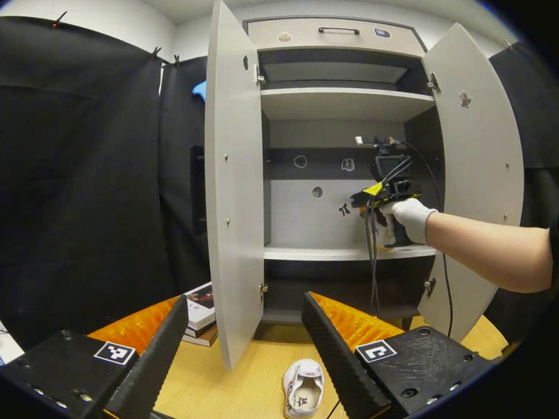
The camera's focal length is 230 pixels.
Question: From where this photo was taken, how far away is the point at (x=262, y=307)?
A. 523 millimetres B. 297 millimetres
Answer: A. 523 millimetres

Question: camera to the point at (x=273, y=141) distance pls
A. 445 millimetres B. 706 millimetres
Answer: B. 706 millimetres

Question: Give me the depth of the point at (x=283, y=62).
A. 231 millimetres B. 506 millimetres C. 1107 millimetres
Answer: B. 506 millimetres

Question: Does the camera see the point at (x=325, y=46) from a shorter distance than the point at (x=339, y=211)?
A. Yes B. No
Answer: A. Yes

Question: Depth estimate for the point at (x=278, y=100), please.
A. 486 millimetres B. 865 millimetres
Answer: A. 486 millimetres

